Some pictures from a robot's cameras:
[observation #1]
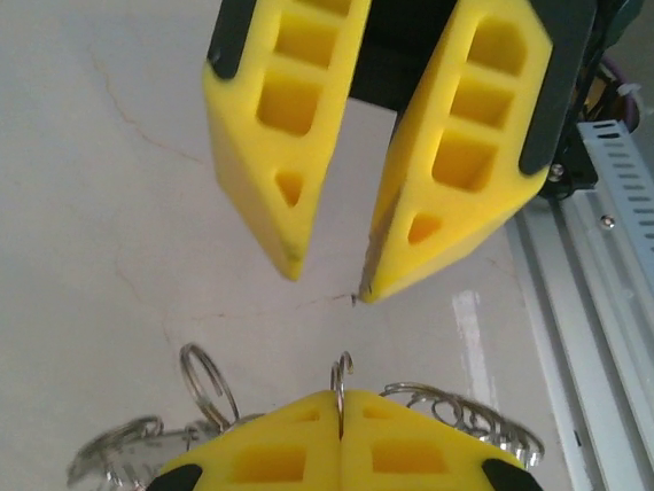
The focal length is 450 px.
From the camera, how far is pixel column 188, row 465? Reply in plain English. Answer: The camera sees pixel column 188, row 465 at a depth of 6.5 centimeters.
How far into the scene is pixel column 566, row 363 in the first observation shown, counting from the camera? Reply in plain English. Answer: Seen from the camera, pixel column 566, row 363 in the first observation shown lies at a depth of 27.1 centimeters.
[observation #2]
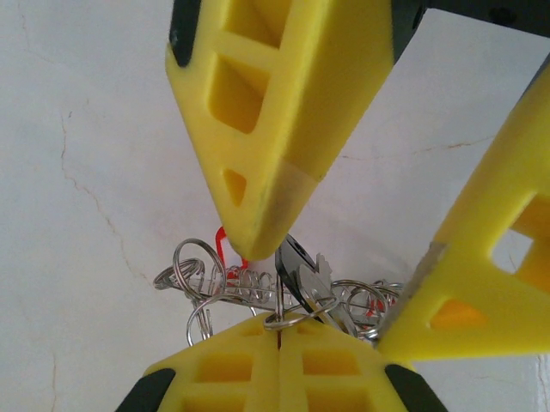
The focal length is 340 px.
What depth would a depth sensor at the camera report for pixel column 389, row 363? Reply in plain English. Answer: The distance from the camera to pixel column 389, row 363 is 6.5 centimeters.
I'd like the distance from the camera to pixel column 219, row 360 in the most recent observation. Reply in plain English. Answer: The estimated depth of pixel column 219, row 360 in the most recent observation from the camera is 7.1 centimeters.
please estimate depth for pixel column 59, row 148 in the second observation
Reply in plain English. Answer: Pixel column 59, row 148 in the second observation appears at a camera distance of 33.7 centimeters.
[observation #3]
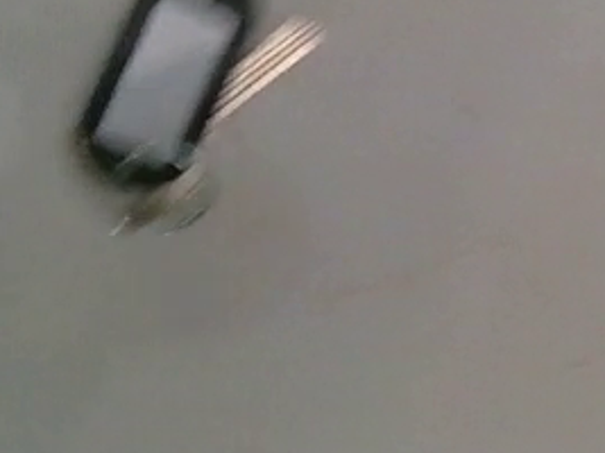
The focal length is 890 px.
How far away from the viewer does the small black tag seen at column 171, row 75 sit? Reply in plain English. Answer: Along the camera's viewing axis, the small black tag seen at column 171, row 75 is 17.2 centimeters out.
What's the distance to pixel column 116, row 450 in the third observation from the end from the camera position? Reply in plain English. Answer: Looking through the camera, pixel column 116, row 450 in the third observation from the end is about 23.2 centimeters away.
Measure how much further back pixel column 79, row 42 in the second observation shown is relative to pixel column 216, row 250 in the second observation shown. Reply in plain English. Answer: Relative to pixel column 216, row 250 in the second observation shown, pixel column 79, row 42 in the second observation shown is further back by 10.0 centimeters.
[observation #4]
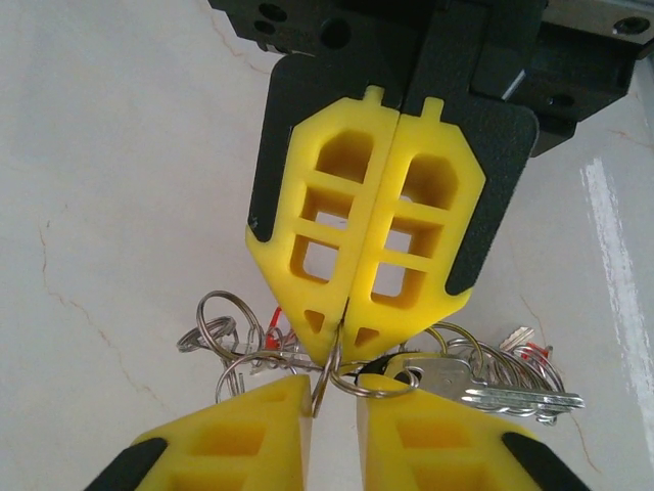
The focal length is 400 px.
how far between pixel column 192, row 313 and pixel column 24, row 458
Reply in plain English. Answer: The direct distance between pixel column 192, row 313 and pixel column 24, row 458 works out to 17.9 centimeters.
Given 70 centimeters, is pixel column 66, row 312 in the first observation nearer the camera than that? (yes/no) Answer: Yes
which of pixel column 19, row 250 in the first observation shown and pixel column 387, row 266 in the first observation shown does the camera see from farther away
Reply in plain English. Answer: Ranking pixel column 19, row 250 in the first observation shown and pixel column 387, row 266 in the first observation shown by depth, the farther comes out as pixel column 19, row 250 in the first observation shown.
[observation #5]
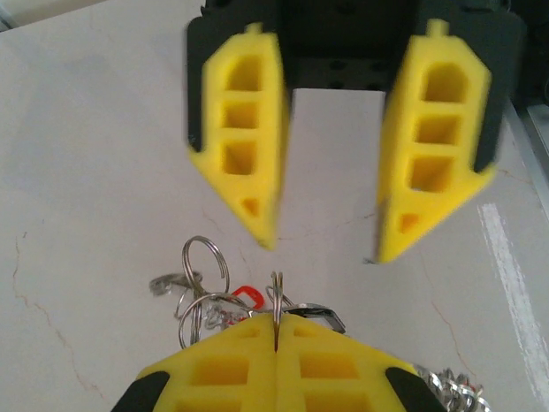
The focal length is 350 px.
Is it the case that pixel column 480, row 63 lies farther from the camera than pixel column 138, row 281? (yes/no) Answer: No
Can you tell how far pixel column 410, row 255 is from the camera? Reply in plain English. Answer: In camera coordinates, pixel column 410, row 255 has a depth of 25.7 centimeters.
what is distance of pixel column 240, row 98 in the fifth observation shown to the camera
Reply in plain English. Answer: Pixel column 240, row 98 in the fifth observation shown sits 9.9 centimeters from the camera.
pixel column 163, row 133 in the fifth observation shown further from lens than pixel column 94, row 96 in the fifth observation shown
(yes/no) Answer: No
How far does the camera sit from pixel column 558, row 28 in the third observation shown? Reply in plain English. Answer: The camera depth at pixel column 558, row 28 in the third observation shown is 18.8 centimeters.
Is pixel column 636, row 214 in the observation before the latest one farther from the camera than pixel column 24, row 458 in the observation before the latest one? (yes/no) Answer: No
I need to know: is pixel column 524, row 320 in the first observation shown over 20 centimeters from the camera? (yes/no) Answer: Yes
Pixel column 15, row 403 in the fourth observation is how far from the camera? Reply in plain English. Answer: Pixel column 15, row 403 in the fourth observation sits 32.8 centimeters from the camera.
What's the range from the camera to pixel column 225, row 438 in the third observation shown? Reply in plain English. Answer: The estimated depth of pixel column 225, row 438 in the third observation shown from the camera is 18.7 centimeters.
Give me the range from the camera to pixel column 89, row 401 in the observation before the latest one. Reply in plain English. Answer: Pixel column 89, row 401 in the observation before the latest one has a depth from the camera of 30.8 centimeters.
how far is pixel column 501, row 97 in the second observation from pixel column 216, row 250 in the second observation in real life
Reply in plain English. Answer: distance from pixel column 216, row 250 in the second observation to pixel column 501, row 97 in the second observation is roughly 23.0 centimeters
